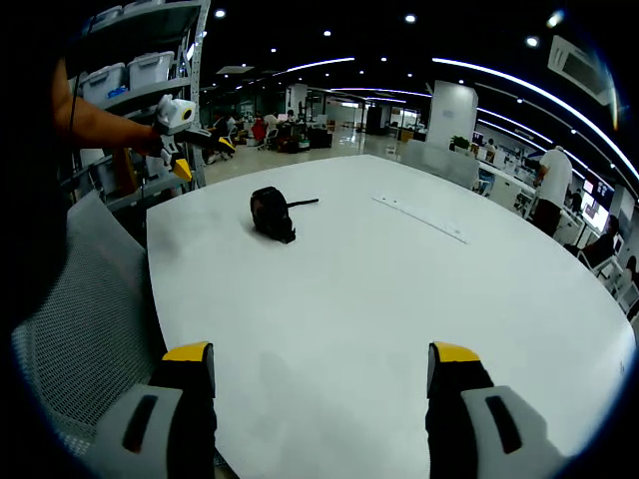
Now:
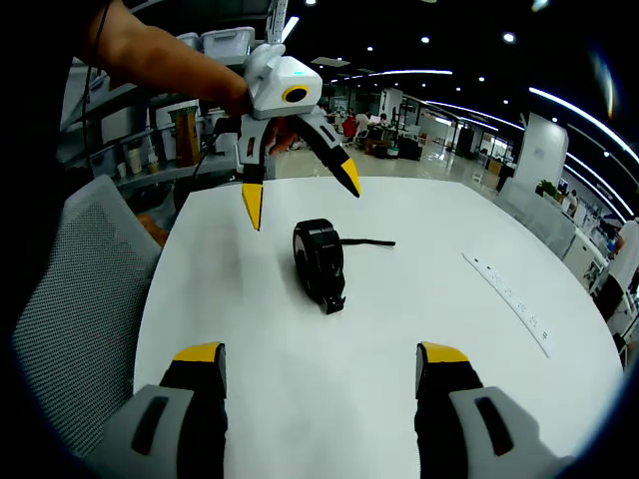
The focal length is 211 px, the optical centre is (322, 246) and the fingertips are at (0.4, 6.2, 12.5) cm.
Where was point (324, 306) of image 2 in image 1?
[282, 240]
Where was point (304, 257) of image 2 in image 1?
[263, 211]
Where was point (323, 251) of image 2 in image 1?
[275, 202]
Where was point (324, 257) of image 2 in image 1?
[276, 206]
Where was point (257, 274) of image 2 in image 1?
[230, 239]
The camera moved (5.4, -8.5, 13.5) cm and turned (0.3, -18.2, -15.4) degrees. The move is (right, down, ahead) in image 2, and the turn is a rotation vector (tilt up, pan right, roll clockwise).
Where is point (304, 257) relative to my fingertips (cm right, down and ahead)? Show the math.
Match in image 1: (263, 211)
Lens distortion: small
With the camera's turn undone = (263, 211) rotated by (-0.3, 18.2, 15.4) degrees = (342, 208)
Disparity in y = 208 - 257 = -49 px
Pixels from centre = 208 - 246 = -38 px
Depth = (focal length × move down - pixels from centre × move ahead) / disparity = (211 × (-8.5) - (-38) × 13.5) / (-49) = (-1793.5 - (-513)) / (-49) = -1280.5 / (-49) = 26.1 cm
Right of the camera ≈ -2.3 cm
Down from the camera ≈ 1.5 cm
From the fingertips = (right, down, depth) - fingertips = (-2.3, 1.5, 26.1) - (0.4, 6.2, 12.5) = (-2.7, -4.7, 13.6) cm
Between the fingers? no
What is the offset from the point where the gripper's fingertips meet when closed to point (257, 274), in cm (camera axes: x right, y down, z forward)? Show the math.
Match in image 1: (230, 239)
Lens distortion: too large to triangulate
Estimated depth ≈ 29.4 cm
Right of the camera ≈ -9.4 cm
Down from the camera ≈ 4.2 cm
From the fingertips = (right, down, depth) - fingertips = (-9.4, 4.2, 29.4) - (0.4, 6.2, 12.5) = (-9.8, -2.0, 16.9) cm
Between the fingers? no
